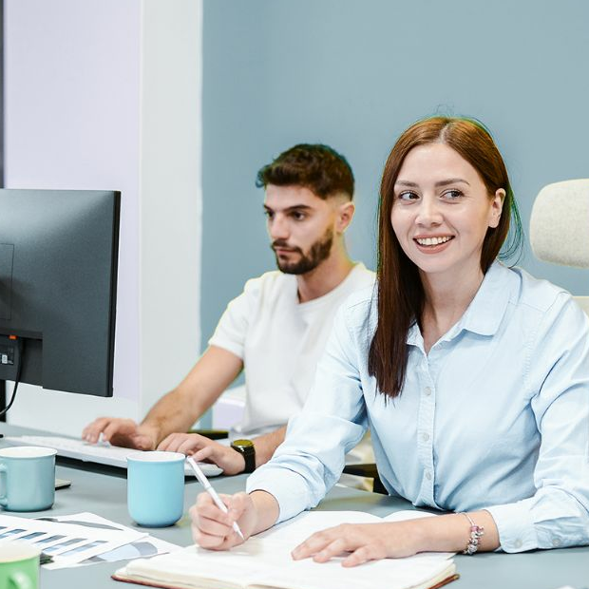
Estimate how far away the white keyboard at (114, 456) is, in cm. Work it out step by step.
Opposite edges: (6, 438), (221, 475)
Real span ≈ 39.4 cm
Span in pixels = sqrt((221 - 6)^2 + (475 - 438)^2) = 218 px
Focal length ≈ 1120 px
Distance from the camera = focal length * real span / span in pixels = 1120 * 39.4 / 218 = 202.4 cm
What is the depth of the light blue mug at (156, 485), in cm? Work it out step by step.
Opposite edges: (157, 451), (157, 528)
Real span ≈ 10.9 cm
Span in pixels = 528 - 451 = 77 px
Distance from the camera = focal length * real span / span in pixels = 1120 * 10.9 / 77 = 158.5 cm
